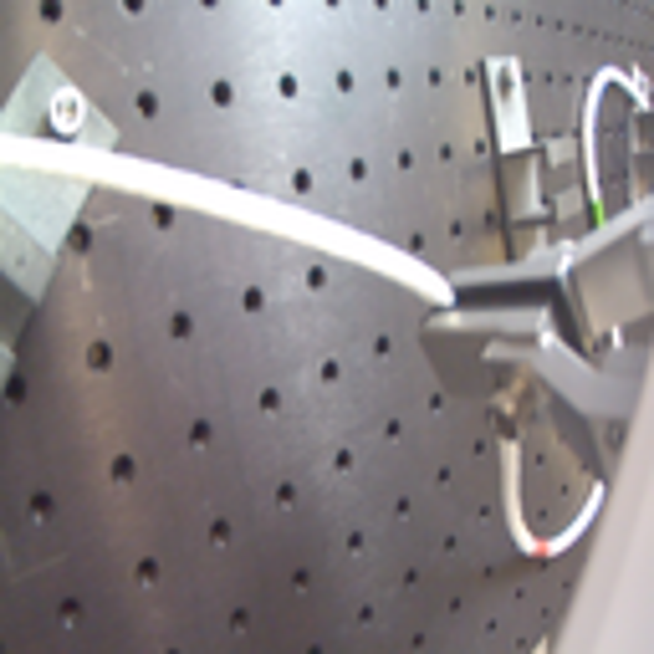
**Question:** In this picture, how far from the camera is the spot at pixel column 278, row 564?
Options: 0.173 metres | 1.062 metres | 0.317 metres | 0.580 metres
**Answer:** 0.173 metres

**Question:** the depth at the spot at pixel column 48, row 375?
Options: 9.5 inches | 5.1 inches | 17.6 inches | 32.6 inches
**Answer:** 5.1 inches

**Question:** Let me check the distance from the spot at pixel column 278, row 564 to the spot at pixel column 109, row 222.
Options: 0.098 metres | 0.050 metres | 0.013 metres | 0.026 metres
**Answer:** 0.098 metres

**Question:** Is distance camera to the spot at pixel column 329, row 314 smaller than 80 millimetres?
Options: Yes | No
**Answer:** No

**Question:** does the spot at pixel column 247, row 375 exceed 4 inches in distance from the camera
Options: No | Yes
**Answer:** Yes

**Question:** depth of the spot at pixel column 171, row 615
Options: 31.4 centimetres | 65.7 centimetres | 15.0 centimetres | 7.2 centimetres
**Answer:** 15.0 centimetres

